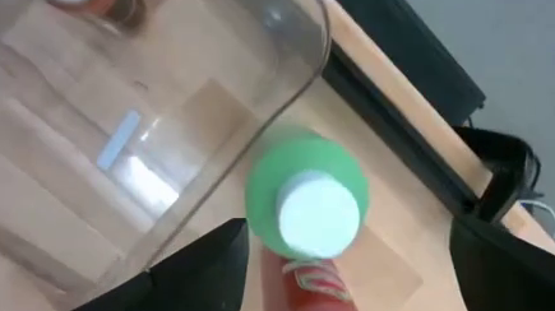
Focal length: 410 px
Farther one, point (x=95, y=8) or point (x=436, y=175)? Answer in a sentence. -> Of point (x=95, y=8) and point (x=436, y=175), the one with the larger depth is point (x=436, y=175).
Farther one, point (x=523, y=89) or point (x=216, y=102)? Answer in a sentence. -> Of point (x=523, y=89) and point (x=216, y=102), the one with the larger depth is point (x=523, y=89).
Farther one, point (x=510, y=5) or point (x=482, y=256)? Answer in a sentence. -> Of point (x=510, y=5) and point (x=482, y=256), the one with the larger depth is point (x=510, y=5).
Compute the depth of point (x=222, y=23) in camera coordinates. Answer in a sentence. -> In this image, the depth of point (x=222, y=23) is roughly 287 millimeters.
